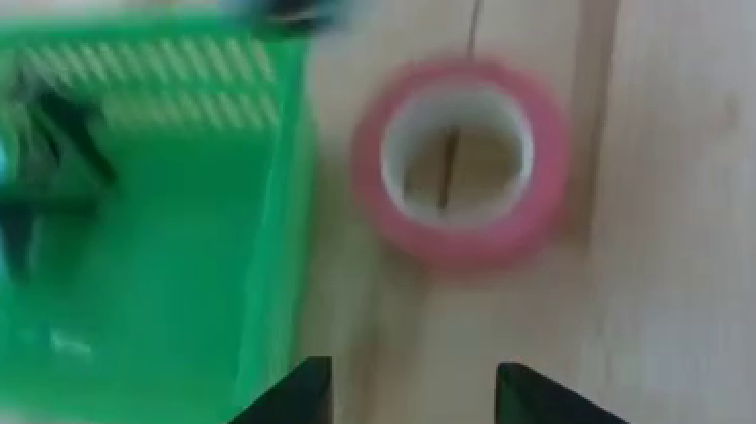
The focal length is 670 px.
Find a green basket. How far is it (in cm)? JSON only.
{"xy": [185, 308], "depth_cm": 22.3}
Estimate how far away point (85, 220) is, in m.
0.24
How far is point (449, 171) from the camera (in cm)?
21.1
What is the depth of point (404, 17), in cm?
22.8
